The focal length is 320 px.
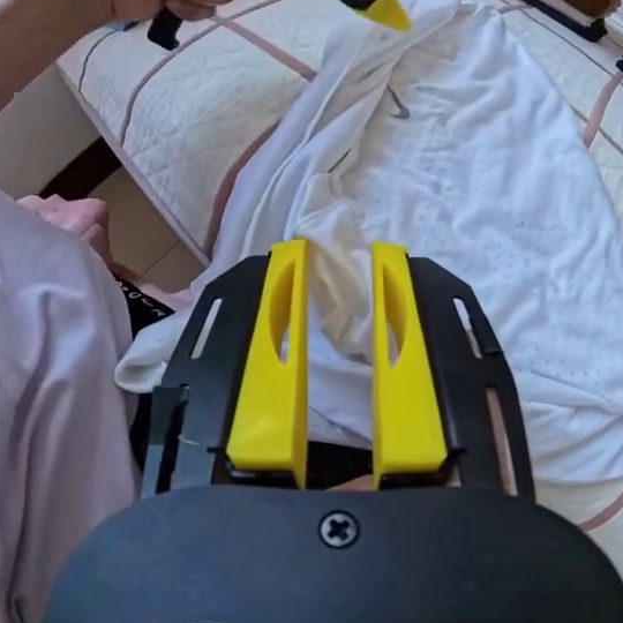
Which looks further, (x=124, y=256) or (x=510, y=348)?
(x=124, y=256)

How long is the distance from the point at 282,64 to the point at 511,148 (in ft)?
0.686

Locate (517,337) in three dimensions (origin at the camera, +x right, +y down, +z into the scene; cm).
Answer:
(12.3, 1.7, 17.0)

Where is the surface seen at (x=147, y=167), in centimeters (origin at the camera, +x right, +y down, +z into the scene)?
(-17.5, -14.4, 29.6)

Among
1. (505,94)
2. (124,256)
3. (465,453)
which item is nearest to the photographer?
(465,453)

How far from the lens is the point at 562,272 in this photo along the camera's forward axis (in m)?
0.170

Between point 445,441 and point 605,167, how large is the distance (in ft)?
1.000

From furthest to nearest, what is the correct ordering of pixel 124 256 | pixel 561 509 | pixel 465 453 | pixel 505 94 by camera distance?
pixel 124 256
pixel 505 94
pixel 561 509
pixel 465 453

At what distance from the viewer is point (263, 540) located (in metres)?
0.047

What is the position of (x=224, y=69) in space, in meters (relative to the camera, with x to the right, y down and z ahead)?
(-0.088, -0.223, 0.249)

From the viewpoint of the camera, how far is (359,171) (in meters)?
0.205

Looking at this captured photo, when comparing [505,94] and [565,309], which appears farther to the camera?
[505,94]

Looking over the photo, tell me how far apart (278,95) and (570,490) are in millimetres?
367

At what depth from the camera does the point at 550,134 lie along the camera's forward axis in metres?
0.195

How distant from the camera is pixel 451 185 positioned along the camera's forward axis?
0.636ft

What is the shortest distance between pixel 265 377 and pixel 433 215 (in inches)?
6.44

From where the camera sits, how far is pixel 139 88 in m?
0.278

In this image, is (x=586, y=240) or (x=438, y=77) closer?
(x=586, y=240)

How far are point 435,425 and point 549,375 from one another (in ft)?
0.503

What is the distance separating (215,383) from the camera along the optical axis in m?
0.077

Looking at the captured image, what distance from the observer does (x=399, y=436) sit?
0.213 ft

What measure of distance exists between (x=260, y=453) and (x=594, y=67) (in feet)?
1.806

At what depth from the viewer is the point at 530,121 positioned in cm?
20.0
